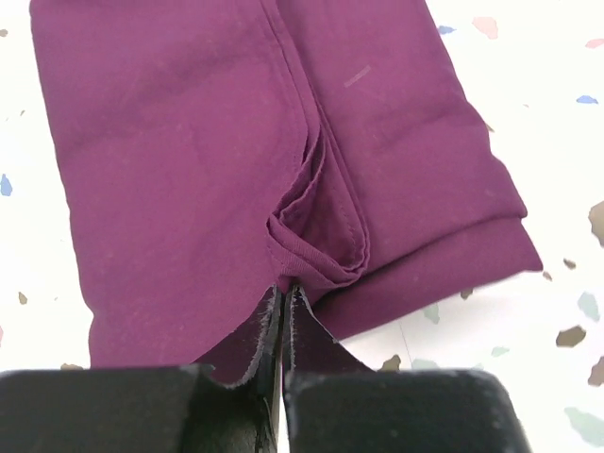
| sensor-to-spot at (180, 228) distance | 0.20 metres |
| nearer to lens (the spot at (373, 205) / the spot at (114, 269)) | The spot at (373, 205) |
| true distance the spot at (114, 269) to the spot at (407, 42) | 0.20 metres |
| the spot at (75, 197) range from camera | 0.22 metres |
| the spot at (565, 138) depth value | 0.19 metres |
